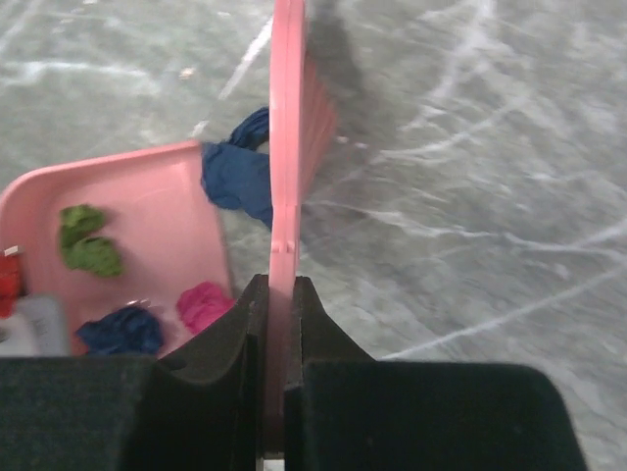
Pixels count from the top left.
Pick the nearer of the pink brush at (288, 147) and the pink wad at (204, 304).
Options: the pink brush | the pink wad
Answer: the pink brush
